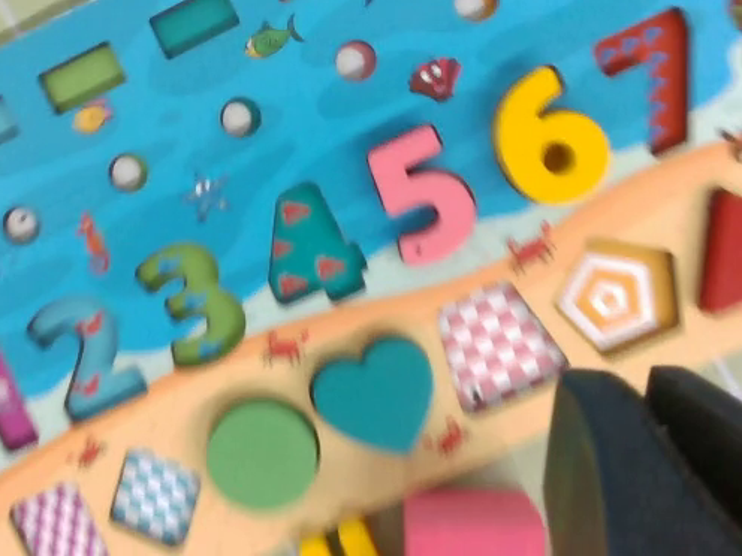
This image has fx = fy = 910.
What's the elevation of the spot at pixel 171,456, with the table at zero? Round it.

0 cm

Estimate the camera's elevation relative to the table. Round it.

28 cm

